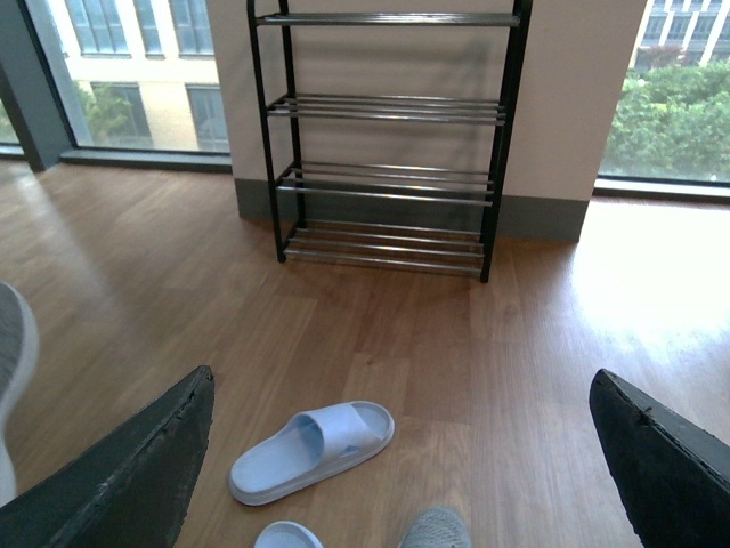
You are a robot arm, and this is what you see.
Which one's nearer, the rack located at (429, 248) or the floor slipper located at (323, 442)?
The floor slipper, I think.
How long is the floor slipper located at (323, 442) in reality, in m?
0.249 m.
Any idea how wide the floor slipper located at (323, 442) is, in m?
Maybe 0.101 m.
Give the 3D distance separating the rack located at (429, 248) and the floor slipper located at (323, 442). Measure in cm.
Somewhere around 68.5 cm.
